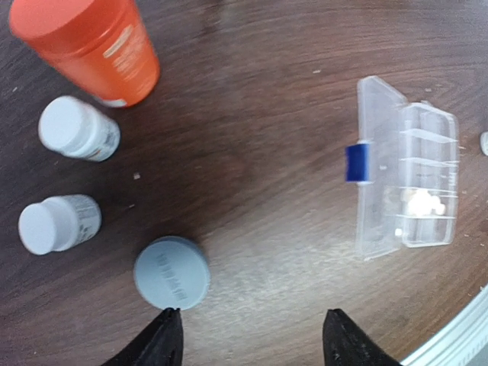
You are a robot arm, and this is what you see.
Question: Would a leftward swipe starting at the grey cap at pixel [171, 272], as seen by the camera, head toward the orange bottle at pixel [94, 41]?
Answer: Yes

Question: To push the orange bottle at pixel [94, 41] away from the grey cap at pixel [171, 272], which side of the orange bottle at pixel [94, 41] does my hand go on, right or left, from the camera's view?
Answer: Right

Question: Suppose a toy car drives from the small white bottle at pixel [59, 223] straight to the photo's right side. Does it have to cross the middle of the photo?
Answer: Yes

